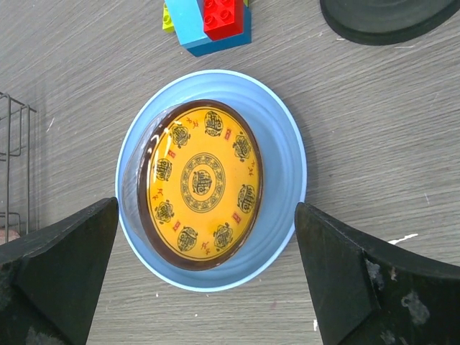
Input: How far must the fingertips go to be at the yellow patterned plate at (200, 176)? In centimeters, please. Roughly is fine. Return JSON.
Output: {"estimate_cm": 14}
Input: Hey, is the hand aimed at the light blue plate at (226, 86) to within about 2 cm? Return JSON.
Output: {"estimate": false}
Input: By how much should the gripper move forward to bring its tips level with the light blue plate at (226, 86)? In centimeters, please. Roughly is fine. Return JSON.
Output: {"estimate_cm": 16}
